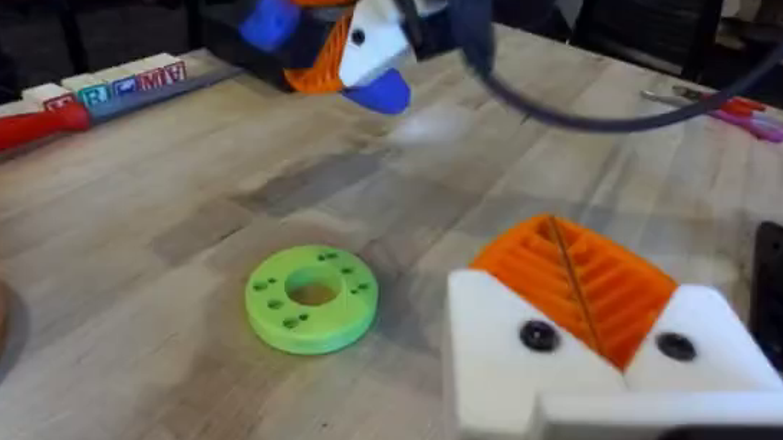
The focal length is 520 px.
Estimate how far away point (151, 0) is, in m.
3.101
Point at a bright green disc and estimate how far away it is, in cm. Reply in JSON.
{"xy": [311, 286], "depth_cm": 37.5}
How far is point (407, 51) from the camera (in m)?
0.336
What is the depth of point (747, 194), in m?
0.584
